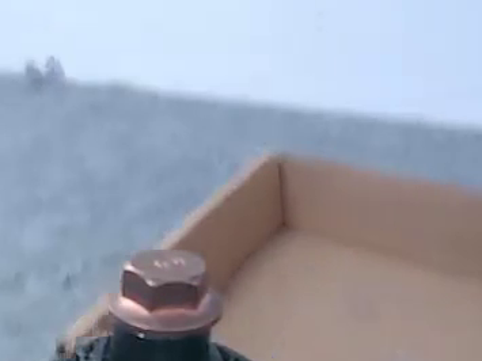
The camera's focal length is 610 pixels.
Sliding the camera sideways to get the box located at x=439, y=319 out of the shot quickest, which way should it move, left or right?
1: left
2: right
1: left
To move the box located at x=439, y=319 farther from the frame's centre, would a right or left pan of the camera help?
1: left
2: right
1: left
